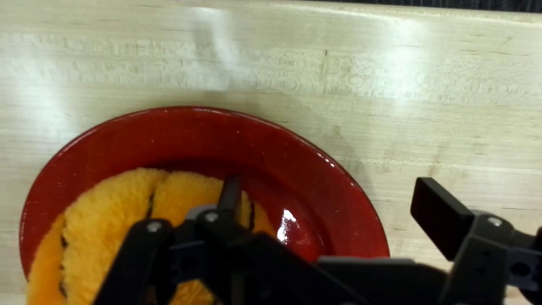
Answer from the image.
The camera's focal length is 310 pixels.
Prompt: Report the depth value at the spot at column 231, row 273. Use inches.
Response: Around 3.8 in

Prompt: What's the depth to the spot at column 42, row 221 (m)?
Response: Around 0.200 m

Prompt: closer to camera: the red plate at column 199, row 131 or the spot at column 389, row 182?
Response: The red plate at column 199, row 131

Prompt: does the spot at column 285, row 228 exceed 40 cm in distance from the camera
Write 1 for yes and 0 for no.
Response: 0

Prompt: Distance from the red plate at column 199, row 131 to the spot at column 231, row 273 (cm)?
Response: Around 10.5 cm

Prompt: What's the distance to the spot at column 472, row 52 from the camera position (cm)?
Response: Around 18.1 cm

